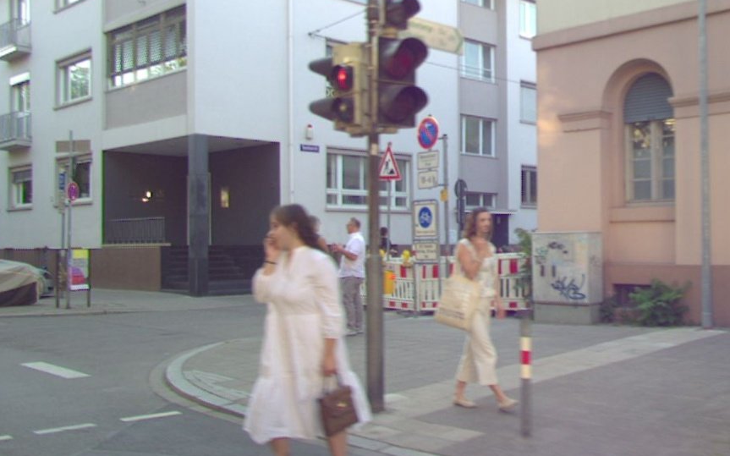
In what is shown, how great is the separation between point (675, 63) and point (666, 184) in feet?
6.15

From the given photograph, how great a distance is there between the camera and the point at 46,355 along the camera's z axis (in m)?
12.9

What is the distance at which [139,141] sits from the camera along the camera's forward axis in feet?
80.8

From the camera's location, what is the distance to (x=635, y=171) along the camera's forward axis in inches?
506

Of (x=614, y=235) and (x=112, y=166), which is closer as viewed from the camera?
(x=614, y=235)

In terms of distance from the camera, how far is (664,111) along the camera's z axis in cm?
1239

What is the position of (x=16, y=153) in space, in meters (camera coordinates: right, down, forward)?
(-11.37, -2.42, 30.38)

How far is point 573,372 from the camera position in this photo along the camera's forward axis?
31.0ft

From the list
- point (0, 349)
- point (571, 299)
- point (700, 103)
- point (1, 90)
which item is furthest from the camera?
point (1, 90)

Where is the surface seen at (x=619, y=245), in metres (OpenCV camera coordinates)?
(3.99, 0.28, 12.81)

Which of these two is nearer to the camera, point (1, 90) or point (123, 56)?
point (123, 56)

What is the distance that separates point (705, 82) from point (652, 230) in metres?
2.29

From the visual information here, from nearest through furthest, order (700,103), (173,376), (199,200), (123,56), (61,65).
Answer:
(173,376), (700,103), (199,200), (123,56), (61,65)

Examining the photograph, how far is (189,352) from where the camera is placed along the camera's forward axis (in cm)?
1331

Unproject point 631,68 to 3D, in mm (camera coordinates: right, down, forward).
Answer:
(4054, -2363, 12381)

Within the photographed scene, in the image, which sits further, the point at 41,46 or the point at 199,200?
the point at 41,46

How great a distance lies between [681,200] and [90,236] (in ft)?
65.2

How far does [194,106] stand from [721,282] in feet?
49.1

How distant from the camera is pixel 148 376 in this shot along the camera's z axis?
429 inches

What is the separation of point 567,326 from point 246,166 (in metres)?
14.3

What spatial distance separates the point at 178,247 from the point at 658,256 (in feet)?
61.0

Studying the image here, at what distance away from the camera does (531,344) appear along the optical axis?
6.03 m

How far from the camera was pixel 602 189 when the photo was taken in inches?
504
